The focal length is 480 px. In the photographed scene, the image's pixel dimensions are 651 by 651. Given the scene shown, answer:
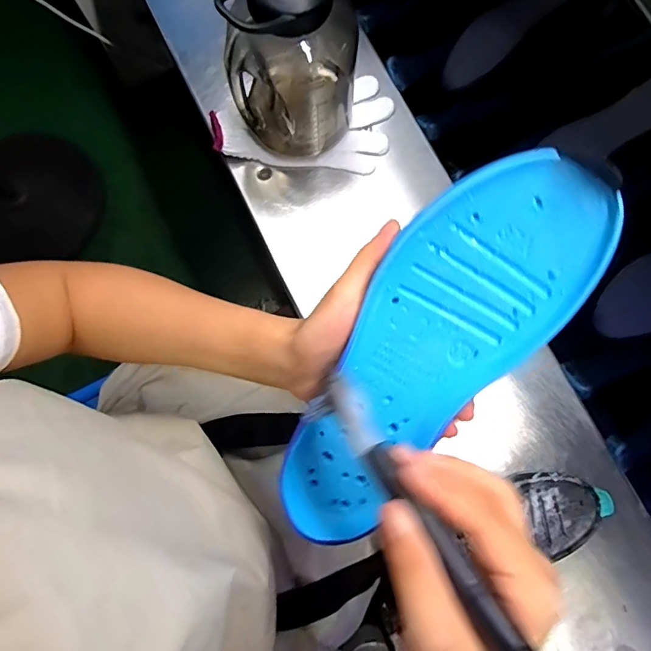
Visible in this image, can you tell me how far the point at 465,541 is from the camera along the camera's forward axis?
20.0 centimetres

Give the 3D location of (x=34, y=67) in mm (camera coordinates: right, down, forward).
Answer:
(-745, -661, 1234)

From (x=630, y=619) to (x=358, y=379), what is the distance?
457mm

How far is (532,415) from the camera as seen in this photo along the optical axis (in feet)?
1.766

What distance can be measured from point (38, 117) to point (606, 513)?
1581 mm

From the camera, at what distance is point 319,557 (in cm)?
44.8

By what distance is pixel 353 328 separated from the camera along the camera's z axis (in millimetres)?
273

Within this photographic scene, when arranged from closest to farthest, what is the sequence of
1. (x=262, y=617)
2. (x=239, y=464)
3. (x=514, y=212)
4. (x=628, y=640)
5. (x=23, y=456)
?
(x=23, y=456) < (x=514, y=212) < (x=262, y=617) < (x=239, y=464) < (x=628, y=640)

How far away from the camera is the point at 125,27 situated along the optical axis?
1.172 m

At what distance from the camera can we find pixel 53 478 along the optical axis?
0.214 m

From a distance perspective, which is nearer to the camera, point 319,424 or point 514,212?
point 514,212

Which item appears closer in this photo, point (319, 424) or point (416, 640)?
point (416, 640)

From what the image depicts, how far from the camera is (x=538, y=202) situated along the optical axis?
232mm

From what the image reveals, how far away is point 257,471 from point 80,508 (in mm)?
239

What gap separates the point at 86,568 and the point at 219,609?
9.2 centimetres

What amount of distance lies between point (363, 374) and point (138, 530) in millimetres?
142

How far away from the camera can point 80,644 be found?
18.0 cm

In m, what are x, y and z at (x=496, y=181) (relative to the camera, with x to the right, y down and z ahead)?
(0.083, -0.070, 0.232)

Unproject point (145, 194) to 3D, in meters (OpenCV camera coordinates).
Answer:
(-0.591, -0.430, 1.576)

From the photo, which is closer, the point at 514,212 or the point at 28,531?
the point at 28,531

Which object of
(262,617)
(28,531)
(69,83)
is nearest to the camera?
(28,531)

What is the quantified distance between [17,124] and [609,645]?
66.14 inches

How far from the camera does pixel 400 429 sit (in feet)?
0.940
